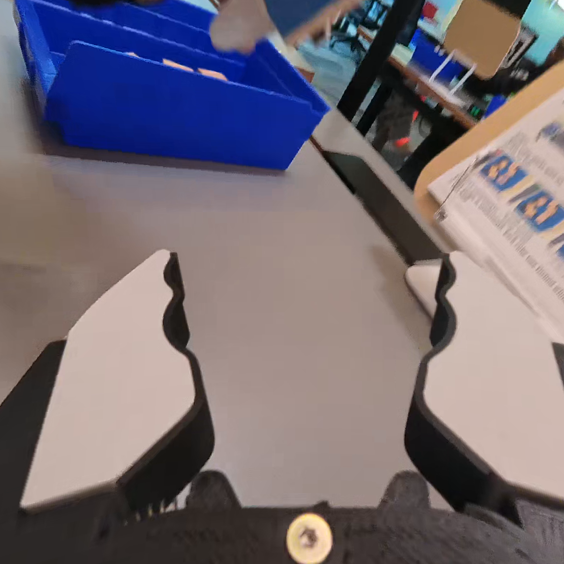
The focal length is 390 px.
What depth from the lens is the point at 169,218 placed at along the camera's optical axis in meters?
0.37

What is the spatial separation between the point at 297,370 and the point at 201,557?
269mm

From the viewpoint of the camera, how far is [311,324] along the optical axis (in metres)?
0.36

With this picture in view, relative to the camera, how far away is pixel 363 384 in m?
0.34

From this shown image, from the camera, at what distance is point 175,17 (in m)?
0.50

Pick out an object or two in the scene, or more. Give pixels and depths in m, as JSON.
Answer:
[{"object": "blue bin", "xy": [173, 109], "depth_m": 0.382}]

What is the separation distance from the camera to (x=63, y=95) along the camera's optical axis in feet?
1.09

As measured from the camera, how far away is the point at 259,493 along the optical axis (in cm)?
24.2

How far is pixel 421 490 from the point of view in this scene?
58 mm

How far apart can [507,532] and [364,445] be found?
0.849ft

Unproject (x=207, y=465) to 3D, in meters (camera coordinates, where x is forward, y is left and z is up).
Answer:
(0.240, 0.043, -0.110)

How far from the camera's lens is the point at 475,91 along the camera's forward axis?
2000 mm

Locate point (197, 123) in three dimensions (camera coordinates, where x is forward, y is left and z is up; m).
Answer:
(0.408, 0.086, 0.168)

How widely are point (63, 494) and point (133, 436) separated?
0.039 ft
